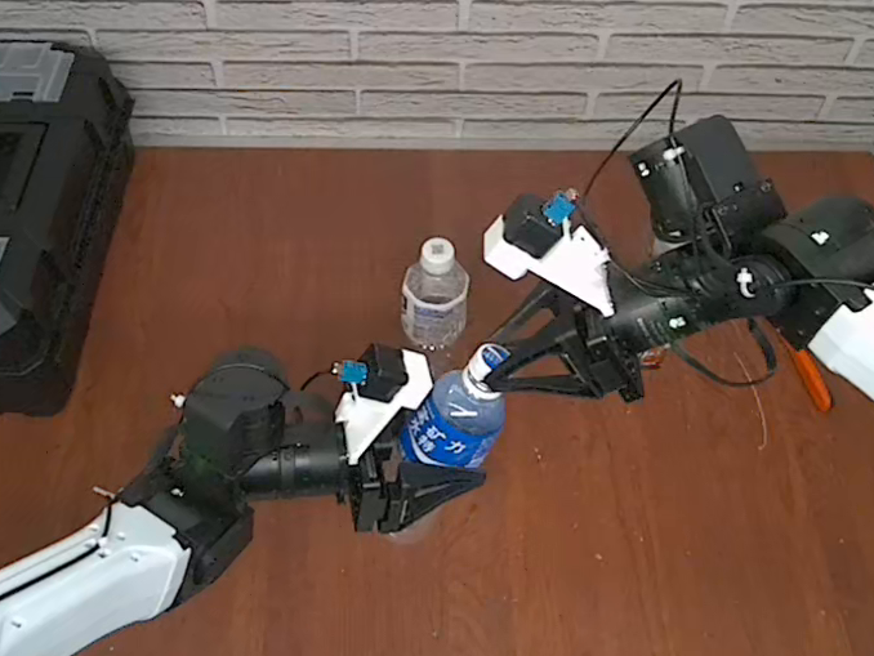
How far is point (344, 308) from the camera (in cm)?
107.4
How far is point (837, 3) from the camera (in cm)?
110.0
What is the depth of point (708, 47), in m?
1.16
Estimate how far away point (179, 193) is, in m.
1.19
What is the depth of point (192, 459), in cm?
65.5
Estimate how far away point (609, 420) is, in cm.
98.0
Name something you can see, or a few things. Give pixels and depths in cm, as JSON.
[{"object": "clear labelled standing bottle", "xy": [436, 300], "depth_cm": 87.1}]
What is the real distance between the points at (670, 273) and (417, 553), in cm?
43.3
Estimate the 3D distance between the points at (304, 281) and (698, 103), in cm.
56.5
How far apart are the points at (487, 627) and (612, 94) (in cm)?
67.9
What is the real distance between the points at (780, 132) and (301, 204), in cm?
65.0
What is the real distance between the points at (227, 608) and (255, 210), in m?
0.48
